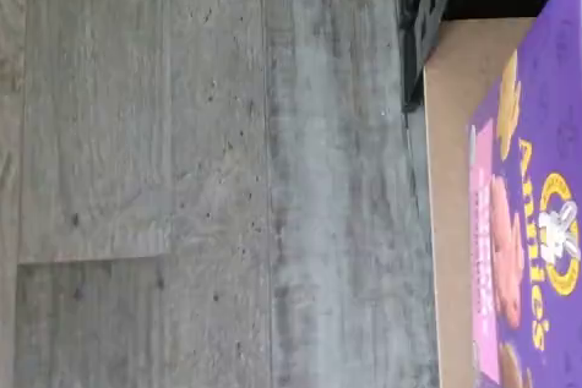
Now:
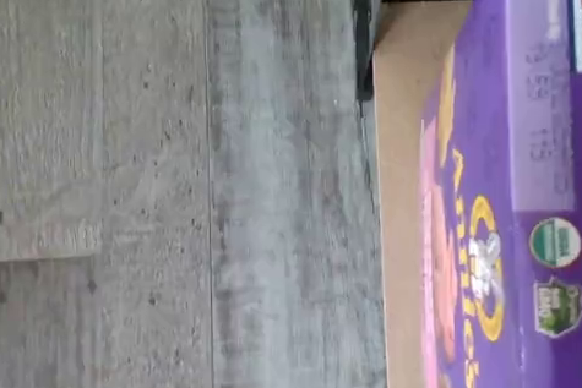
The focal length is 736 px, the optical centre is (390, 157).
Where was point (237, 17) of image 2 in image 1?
[292, 37]
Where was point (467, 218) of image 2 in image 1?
[537, 196]
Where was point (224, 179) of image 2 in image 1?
[281, 185]
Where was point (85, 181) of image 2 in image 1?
[154, 187]
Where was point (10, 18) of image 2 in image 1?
[86, 38]
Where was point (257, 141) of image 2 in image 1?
[311, 150]
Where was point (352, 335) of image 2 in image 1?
[400, 331]
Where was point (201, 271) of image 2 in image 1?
[261, 270]
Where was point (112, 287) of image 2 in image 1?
[179, 284]
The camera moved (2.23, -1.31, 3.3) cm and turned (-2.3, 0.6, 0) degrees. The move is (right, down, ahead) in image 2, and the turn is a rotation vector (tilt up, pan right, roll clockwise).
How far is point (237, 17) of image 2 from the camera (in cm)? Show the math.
Same point in image 1: (292, 37)
Lens distortion: small
Without the rotation = (292, 37) rotated by (2.3, -0.6, 0) degrees = (283, 6)
Disparity in x = 283 − 237 = 46 px
Pixels from centre = 283 − 390 = -107 px
Depth = (focal length × move right − pixels from centre × move ahead) ÷ disparity = (736 × 2.23 − (-107) × 3.3) ÷ 46 = (1641.28 − (-353.1)) ÷ 46 = 1994.38 ÷ 46 = 43.4 cm
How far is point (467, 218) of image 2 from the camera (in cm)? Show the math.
Same point in image 1: (537, 196)
Lens distortion: small
Without the rotation = (537, 196) rotated by (2.3, -0.6, 0) degrees = (529, 166)
Disparity in x = 529 − 467 = 62 px
Pixels from centre = 529 − 390 = 139 px
Depth = (focal length × move right − pixels from centre × move ahead) ÷ disparity = (736 × 2.23 − 139 × 3.3) ÷ 62 = (1641.28 − 458.7) ÷ 62 = 1182.58 ÷ 62 = 19.1 cm
